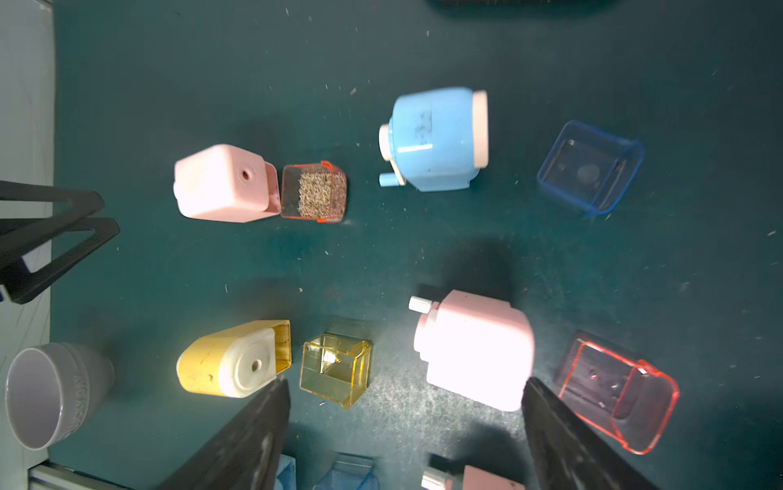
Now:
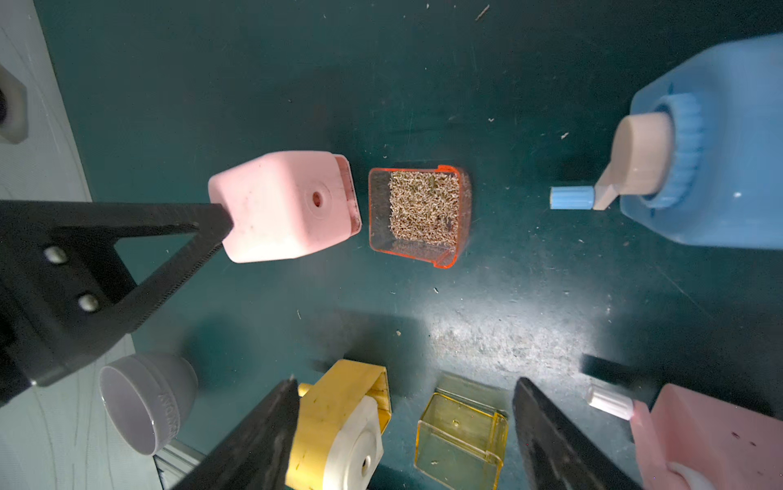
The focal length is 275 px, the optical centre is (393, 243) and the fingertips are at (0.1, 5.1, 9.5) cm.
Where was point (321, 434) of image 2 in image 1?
[222, 340]
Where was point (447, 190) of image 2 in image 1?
[333, 183]
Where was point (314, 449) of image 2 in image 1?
[216, 350]
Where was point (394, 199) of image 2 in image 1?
[301, 190]
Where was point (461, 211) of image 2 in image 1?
[340, 194]
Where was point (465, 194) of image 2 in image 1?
[342, 185]
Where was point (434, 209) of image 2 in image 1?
[325, 194]
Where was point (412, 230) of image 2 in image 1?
[312, 209]
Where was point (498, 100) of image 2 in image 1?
[362, 133]
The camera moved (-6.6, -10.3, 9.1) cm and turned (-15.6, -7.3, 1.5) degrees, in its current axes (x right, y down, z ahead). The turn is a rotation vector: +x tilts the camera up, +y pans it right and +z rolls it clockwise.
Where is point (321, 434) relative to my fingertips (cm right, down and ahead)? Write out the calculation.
Match in image 1: (222, 340)
Lens distortion: small
Without the rotation = (222, 340) rotated by (15.6, 7.3, -1.5) degrees = (276, 261)
Disparity in y = 261 - 434 = -173 px
Pixels from centre = 261 - 243 = 18 px
Depth = (focal length × move down - pixels from centre × move ahead) / disparity = (275 × (-10.3) - 18 × 9.1) / (-173) = (-2832.5 - 163.8) / (-173) = -2996.3 / (-173) = 17.3 cm
Right of the camera ≈ -4.6 cm
Down from the camera ≈ 11.2 cm
From the fingertips = (right, down, depth) - fingertips = (-4.6, 11.2, 17.3) - (0.1, 5.1, 9.5) = (-4.7, 6.1, 7.8) cm
Between the fingers? no
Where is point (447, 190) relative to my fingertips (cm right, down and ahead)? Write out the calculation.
Match in image 1: (333, 183)
Lens distortion: small
Without the rotation = (333, 183) rotated by (15.6, 7.3, -1.5) degrees = (362, 101)
Disparity in y = 101 - 190 = -89 px
Pixels from centre = 101 - 243 = -142 px
Depth = (focal length × move down - pixels from centre × move ahead) / disparity = (275 × (-10.3) - (-142) × 9.1) / (-89) = (-2832.5 - (-1292.2)) / (-89) = -1540.3 / (-89) = 17.3 cm
Right of the camera ≈ 3.4 cm
Down from the camera ≈ -3.1 cm
From the fingertips = (right, down, depth) - fingertips = (3.4, -3.1, 17.3) - (0.1, 5.1, 9.5) = (3.3, -8.2, 7.8) cm
Between the fingers? no
